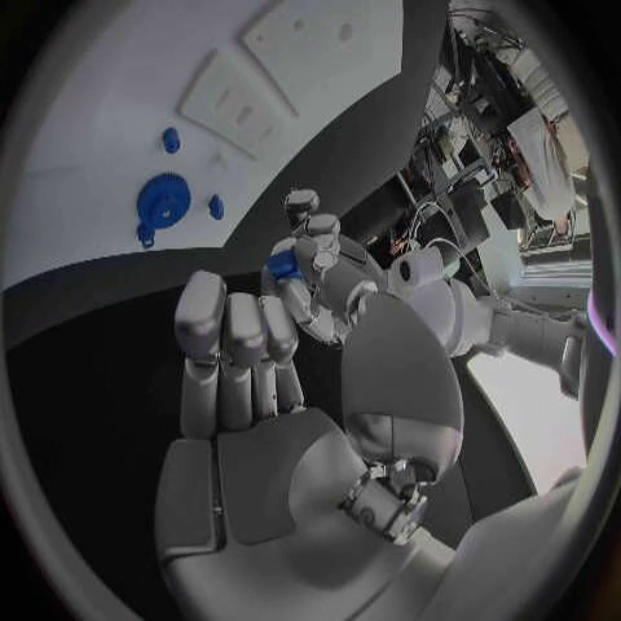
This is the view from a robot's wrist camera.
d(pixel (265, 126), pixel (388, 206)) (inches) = 51.4
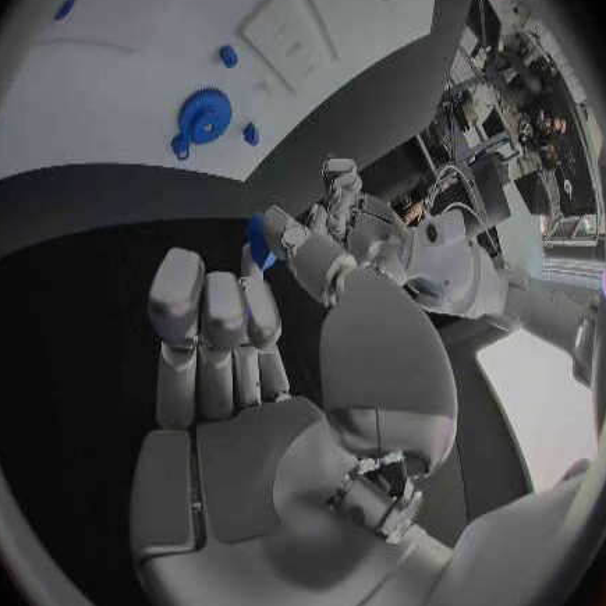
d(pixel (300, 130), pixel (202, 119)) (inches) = 7.4
